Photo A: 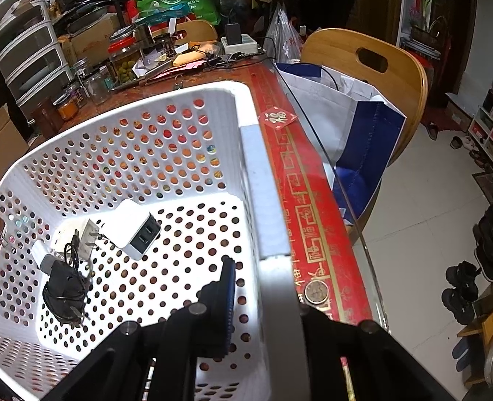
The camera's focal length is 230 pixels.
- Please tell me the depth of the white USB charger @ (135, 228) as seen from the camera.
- Roughly 0.19 m from the viewpoint.
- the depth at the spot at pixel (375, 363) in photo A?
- Its depth is about 0.05 m.
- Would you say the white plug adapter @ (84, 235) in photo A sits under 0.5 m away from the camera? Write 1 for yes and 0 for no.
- 1
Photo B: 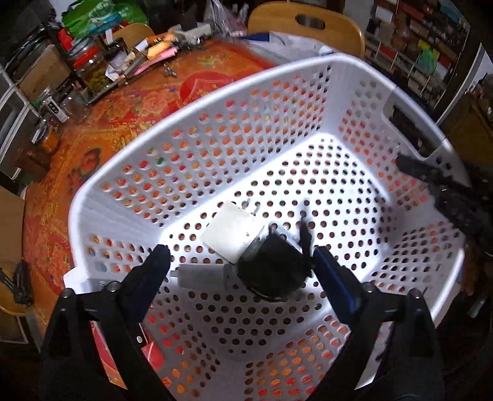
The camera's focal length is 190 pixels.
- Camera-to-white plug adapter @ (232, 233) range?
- Roughly 0.18 m from the viewpoint.
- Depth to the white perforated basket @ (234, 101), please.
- Maybe 0.14 m.
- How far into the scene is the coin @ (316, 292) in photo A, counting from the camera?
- Around 0.18 m.
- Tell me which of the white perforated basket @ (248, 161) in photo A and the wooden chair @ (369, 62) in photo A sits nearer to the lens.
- The white perforated basket is closest.
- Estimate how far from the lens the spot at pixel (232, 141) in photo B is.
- Depth: 0.17 m.
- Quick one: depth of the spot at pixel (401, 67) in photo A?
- 0.33 m from the camera.
